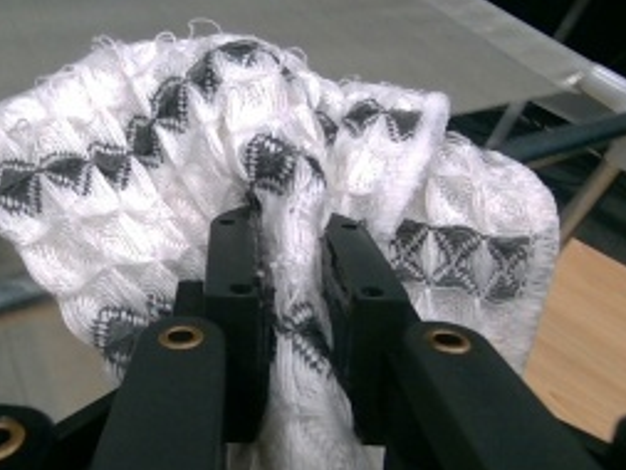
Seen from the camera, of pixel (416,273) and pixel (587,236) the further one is pixel (587,236).
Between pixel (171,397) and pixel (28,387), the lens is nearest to pixel (171,397).
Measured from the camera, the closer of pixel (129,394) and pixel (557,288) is pixel (129,394).
